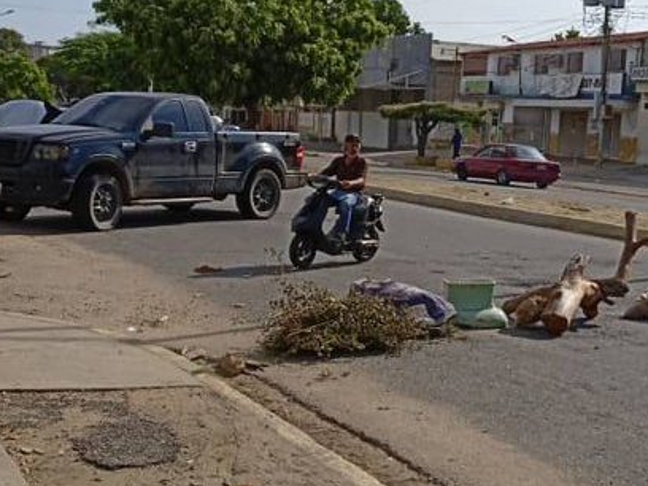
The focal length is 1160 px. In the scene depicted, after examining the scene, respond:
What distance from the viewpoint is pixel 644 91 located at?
177ft

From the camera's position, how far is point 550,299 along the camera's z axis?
9541 millimetres

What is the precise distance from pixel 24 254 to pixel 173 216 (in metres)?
5.31

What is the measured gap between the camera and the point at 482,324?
9.39m

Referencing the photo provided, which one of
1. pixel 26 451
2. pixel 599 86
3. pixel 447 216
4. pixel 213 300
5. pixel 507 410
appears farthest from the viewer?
pixel 599 86

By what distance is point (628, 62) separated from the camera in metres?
56.2

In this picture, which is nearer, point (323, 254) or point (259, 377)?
point (259, 377)

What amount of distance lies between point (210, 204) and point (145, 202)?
14.6ft

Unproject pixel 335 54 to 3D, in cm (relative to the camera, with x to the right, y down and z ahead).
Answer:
(42, -670, 4118)

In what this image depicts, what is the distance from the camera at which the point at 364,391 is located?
24.3 feet

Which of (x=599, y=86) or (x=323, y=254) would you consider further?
(x=599, y=86)

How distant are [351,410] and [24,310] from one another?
3824 millimetres

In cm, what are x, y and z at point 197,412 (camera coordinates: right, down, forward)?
(-71, 95, 659)

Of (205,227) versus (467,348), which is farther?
(205,227)

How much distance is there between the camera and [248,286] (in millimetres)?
11544

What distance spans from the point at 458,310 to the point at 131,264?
4.66m

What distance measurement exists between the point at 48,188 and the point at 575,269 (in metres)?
7.70

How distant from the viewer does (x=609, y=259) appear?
15.0 metres

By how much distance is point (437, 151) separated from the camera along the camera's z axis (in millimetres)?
63369

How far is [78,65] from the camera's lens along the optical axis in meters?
76.2

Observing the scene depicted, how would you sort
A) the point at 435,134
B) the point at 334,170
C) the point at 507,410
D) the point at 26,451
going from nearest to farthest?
1. the point at 26,451
2. the point at 507,410
3. the point at 334,170
4. the point at 435,134

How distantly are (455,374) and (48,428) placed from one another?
2.91 m

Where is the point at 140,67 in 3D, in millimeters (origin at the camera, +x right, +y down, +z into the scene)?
(-6683, -6410, 42644)
